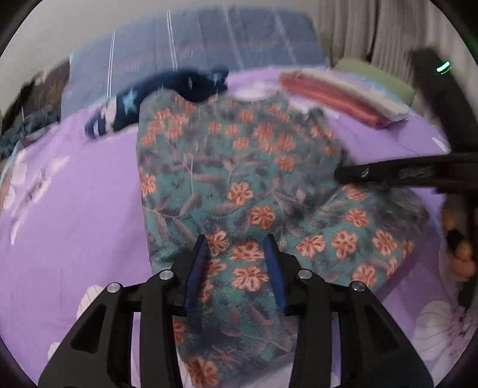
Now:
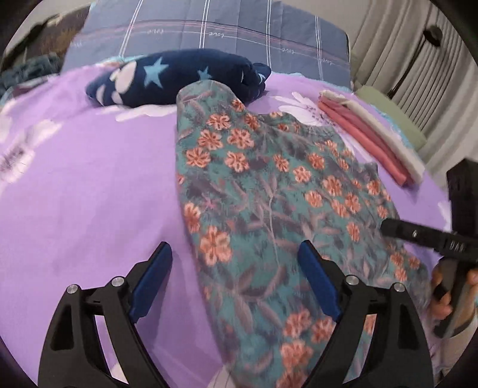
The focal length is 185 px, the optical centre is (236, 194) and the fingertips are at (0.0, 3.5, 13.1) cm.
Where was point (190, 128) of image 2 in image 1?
[143, 124]
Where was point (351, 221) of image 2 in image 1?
[282, 156]
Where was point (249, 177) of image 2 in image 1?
[182, 140]
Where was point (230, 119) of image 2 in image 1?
[170, 110]
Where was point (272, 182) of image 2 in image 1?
[203, 139]
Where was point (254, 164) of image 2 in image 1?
[188, 131]
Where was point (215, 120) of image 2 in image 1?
[160, 114]
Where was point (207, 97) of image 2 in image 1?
[155, 102]
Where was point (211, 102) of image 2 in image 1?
[157, 104]
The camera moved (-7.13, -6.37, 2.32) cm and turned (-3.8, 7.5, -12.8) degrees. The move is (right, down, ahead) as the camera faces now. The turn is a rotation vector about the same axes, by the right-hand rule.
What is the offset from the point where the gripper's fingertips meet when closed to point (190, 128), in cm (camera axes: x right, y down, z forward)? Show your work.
Match in image 1: (143, 124)
Lens distortion: too large to triangulate
Depth: about 13.8 cm
Right of the camera: about -3.7 cm
Down from the camera: about -5.3 cm
Offset = (right, down, depth) - fingertips = (-3.7, -5.3, 13.8) - (0.0, 3.5, 13.1) = (-3.7, -8.8, 0.7) cm
Would closing now pinch that exact spot? no
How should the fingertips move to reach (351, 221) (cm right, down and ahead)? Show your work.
Match in image 1: (282, 156)
Lens distortion: too large to triangulate
Depth: about 13.9 cm
Right of the camera: about 10.1 cm
Down from the camera: about 2.4 cm
Offset = (right, down, depth) - fingertips = (10.1, 2.4, 13.9) - (0.0, 3.5, 13.1) = (10.1, -1.1, 0.8) cm
Would closing now pinch that exact spot? no
